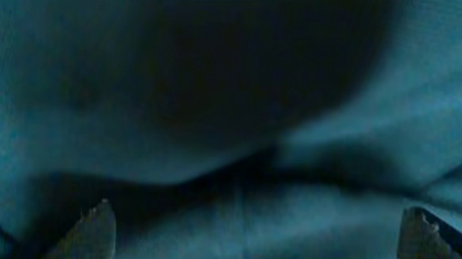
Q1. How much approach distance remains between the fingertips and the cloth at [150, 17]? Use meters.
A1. ~0.045 meters.

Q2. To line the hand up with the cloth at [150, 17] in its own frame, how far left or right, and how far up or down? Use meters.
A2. Left by 0.031 meters / up by 0.035 meters.

